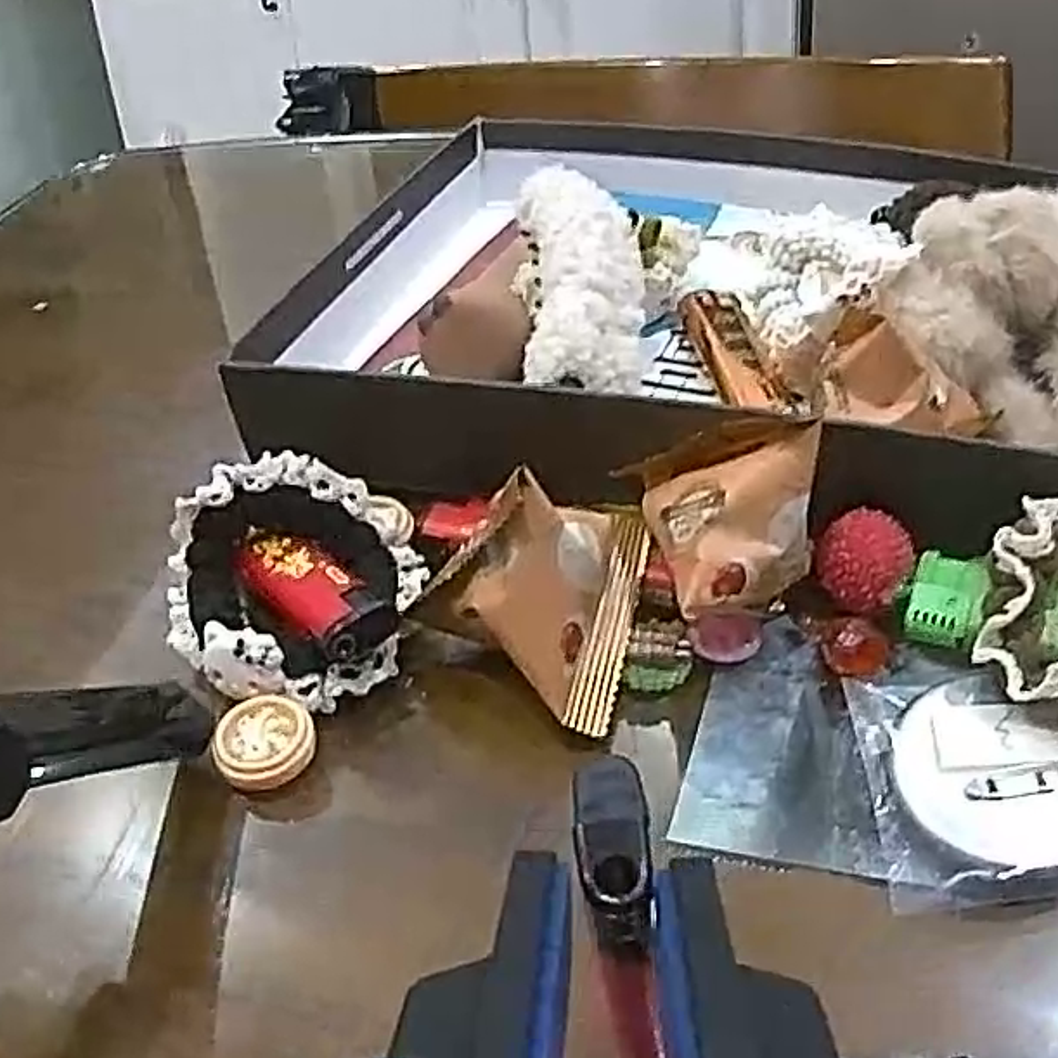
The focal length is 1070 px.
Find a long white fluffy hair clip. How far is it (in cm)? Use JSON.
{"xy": [582, 236], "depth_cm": 31.2}
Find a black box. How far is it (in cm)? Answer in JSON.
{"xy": [409, 432], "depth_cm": 28.6}
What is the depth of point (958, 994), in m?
0.190
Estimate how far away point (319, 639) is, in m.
0.237
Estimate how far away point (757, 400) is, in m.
0.296
